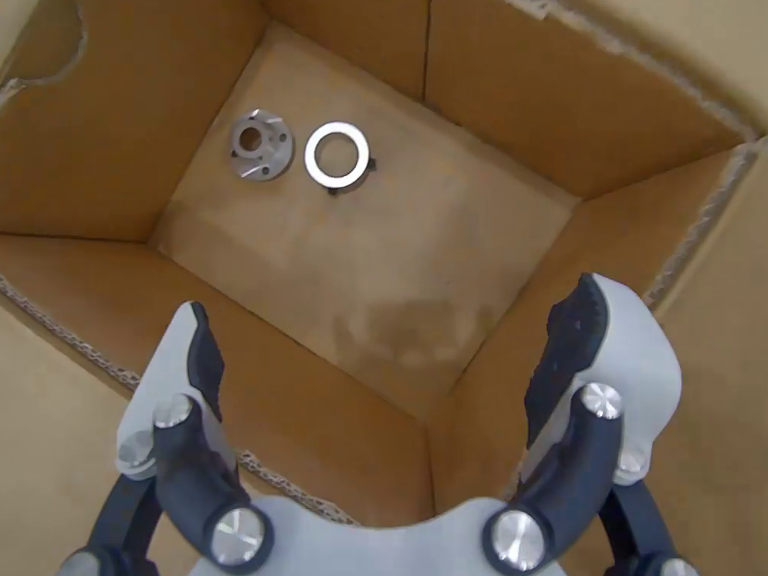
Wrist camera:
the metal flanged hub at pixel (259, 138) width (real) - 46 millimetres
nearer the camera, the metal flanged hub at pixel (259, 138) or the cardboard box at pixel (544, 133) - The cardboard box
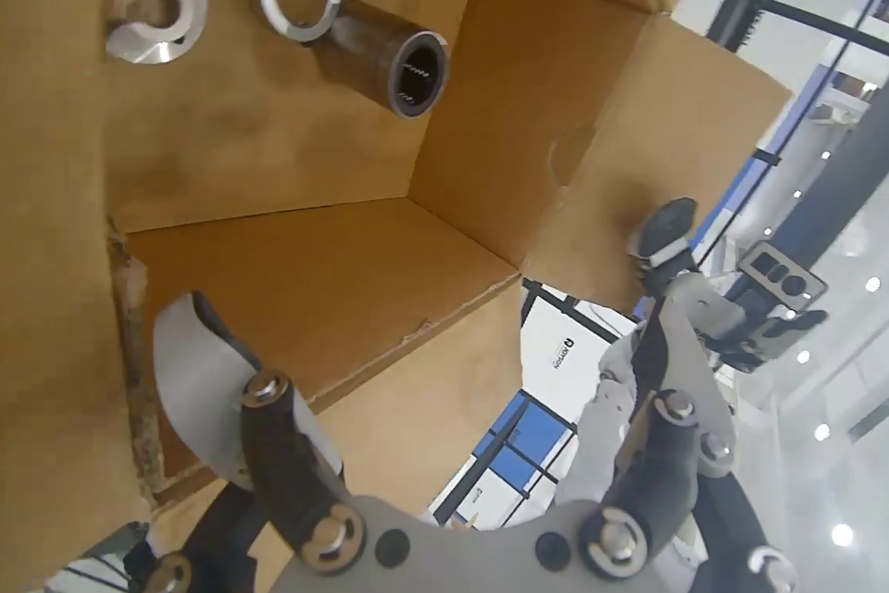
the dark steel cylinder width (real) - 49 millimetres
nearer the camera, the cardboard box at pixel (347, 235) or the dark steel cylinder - The dark steel cylinder
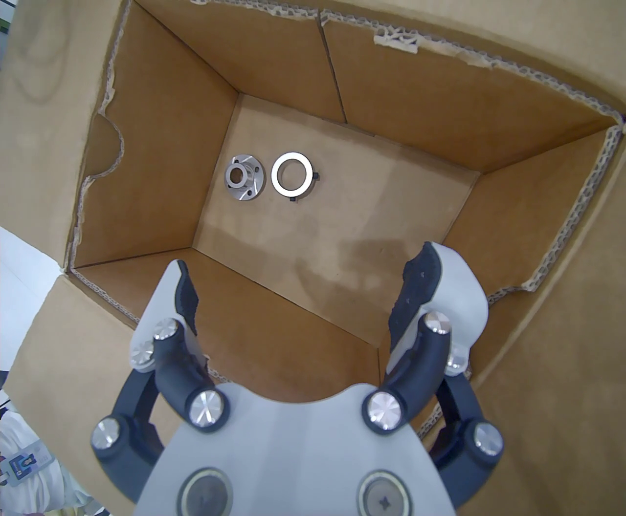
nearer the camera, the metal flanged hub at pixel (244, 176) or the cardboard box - The cardboard box
